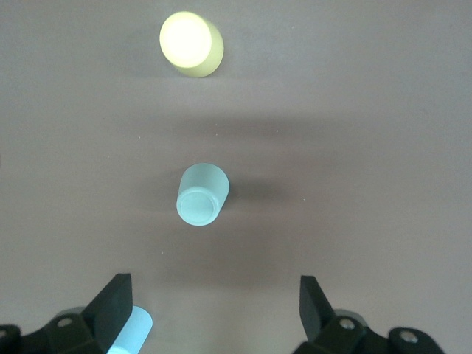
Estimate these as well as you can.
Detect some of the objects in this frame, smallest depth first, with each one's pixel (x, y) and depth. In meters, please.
pale yellow cylinder: [190, 42]; 0.306 m
light blue cylinder: [203, 189]; 0.365 m
light blue cylinder: [132, 336]; 0.485 m

